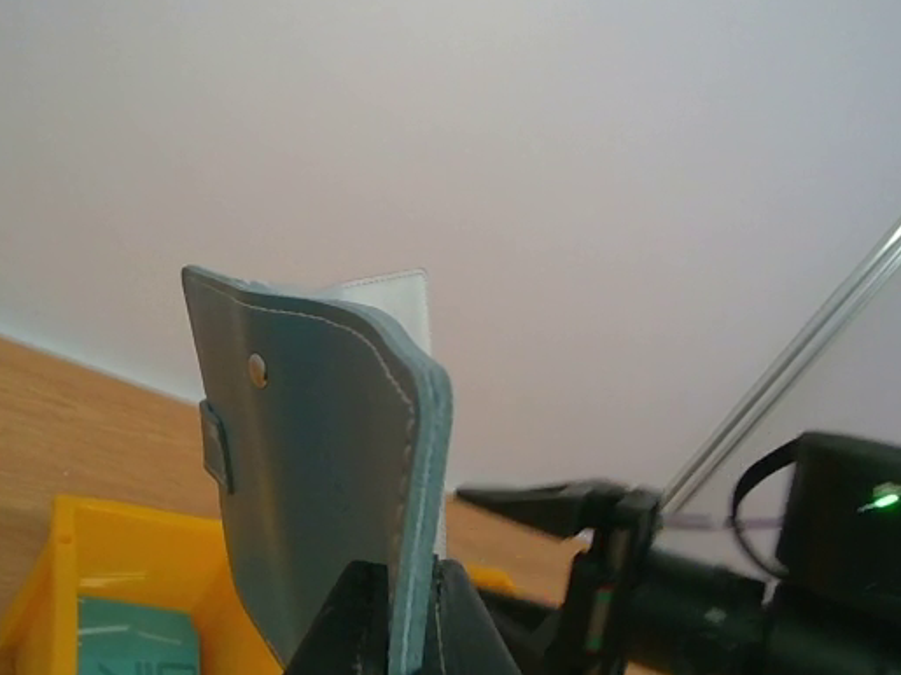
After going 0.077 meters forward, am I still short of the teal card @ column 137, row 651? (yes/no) yes
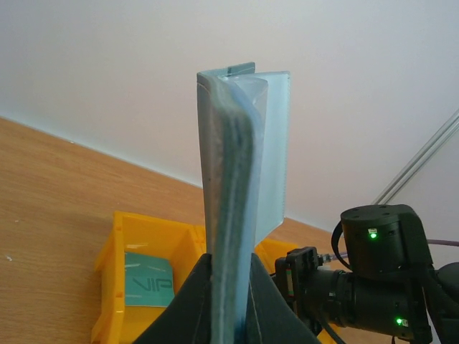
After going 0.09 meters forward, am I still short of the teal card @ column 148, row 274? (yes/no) yes
